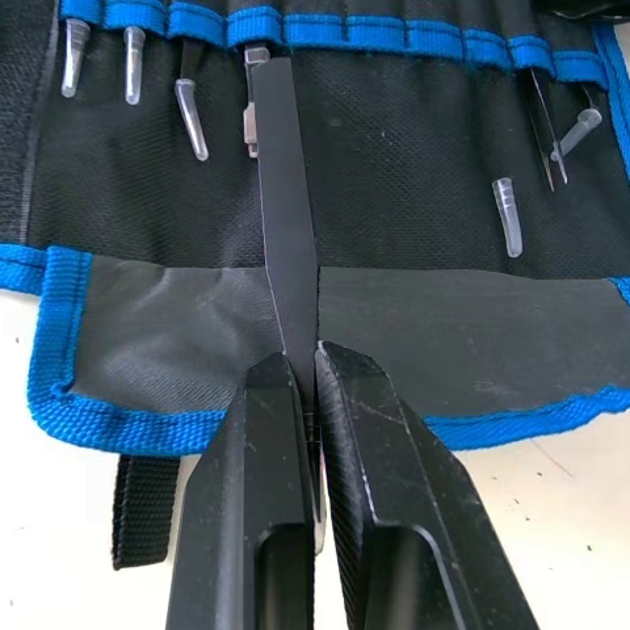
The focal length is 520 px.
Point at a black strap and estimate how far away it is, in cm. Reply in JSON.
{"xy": [145, 486], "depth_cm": 11.2}
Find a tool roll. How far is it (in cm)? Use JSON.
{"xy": [75, 196], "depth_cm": 12.9}
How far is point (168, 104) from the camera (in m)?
0.14
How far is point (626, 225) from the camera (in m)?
0.16
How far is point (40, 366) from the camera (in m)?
0.11
